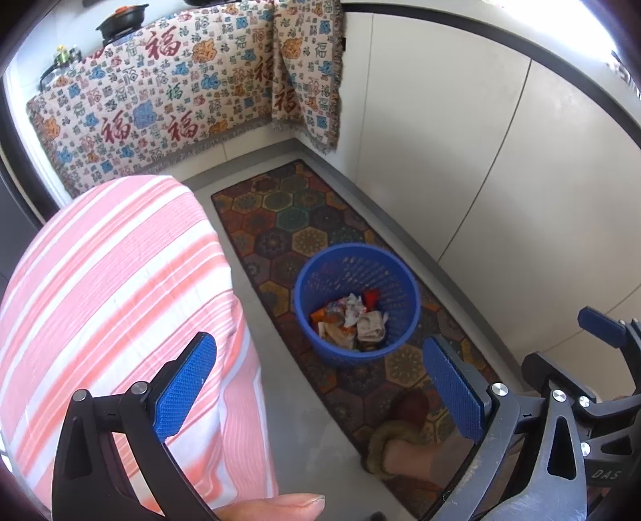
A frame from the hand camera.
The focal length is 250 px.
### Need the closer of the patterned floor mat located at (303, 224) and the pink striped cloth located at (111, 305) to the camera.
That's the pink striped cloth.

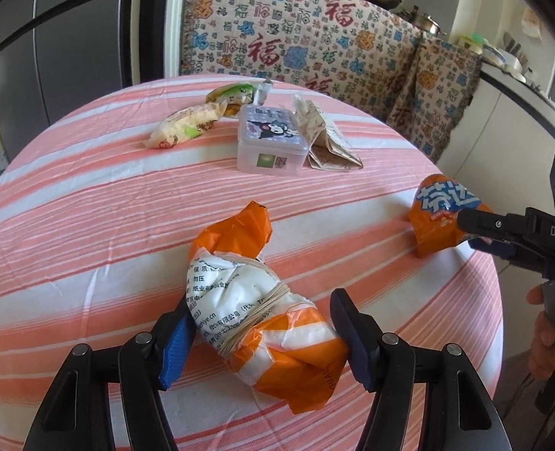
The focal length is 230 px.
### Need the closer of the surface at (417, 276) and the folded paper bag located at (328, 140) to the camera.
That's the surface at (417, 276).

